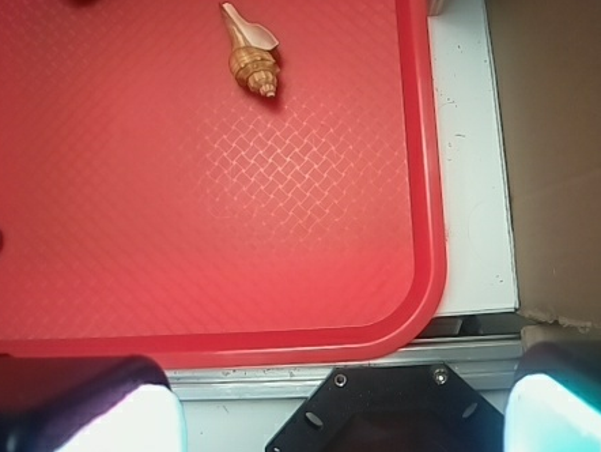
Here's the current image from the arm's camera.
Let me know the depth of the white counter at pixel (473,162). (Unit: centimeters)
Roughly 30.8 centimeters from the viewpoint.
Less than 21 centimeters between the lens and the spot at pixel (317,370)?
No
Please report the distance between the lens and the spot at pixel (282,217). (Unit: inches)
12.4 inches.
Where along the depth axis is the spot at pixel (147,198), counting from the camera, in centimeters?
About 32.1 centimeters.
